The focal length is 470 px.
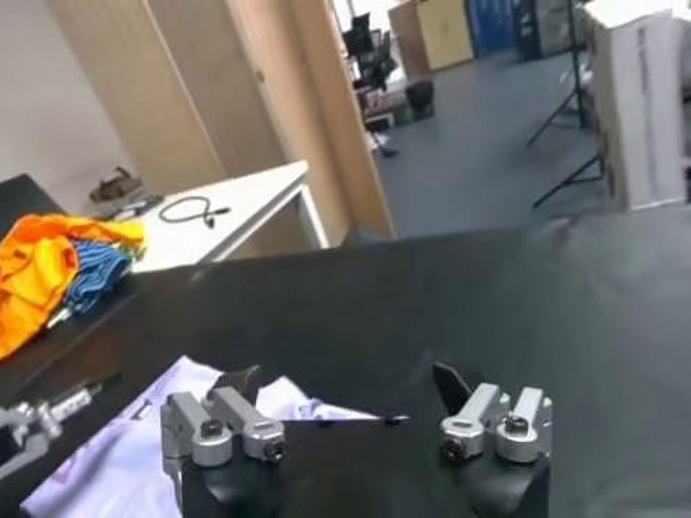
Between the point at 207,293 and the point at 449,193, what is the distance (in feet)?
7.916

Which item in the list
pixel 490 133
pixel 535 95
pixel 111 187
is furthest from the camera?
pixel 535 95

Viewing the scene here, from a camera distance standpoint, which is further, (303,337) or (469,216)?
(469,216)

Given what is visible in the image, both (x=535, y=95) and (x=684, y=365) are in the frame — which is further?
(x=535, y=95)

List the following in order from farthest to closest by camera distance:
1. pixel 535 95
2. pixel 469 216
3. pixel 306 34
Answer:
pixel 535 95
pixel 469 216
pixel 306 34

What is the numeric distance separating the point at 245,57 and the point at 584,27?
1245mm

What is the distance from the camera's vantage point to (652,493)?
0.259m

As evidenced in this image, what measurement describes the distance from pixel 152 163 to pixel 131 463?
7.629ft

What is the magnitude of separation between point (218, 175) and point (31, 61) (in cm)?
232.9

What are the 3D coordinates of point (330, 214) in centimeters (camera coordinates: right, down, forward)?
(-8.3, -22.9, 241.2)

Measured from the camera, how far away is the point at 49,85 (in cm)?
356.7

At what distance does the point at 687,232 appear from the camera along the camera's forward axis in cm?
44.9

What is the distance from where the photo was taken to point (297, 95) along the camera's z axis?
222.5 centimetres

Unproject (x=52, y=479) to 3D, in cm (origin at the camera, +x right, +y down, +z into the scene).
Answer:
(-27.6, 20.7, 41.7)

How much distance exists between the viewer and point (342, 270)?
24.39 inches

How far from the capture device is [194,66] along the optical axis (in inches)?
82.96

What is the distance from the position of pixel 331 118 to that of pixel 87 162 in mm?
2511

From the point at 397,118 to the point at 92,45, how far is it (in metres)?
3.458

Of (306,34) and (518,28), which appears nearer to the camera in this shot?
(306,34)

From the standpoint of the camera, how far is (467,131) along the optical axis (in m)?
3.940

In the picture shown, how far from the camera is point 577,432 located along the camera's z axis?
0.305 m

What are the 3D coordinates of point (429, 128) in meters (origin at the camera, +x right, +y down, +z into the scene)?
(0.804, -1.245, 4.489)

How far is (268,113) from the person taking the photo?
2012 millimetres
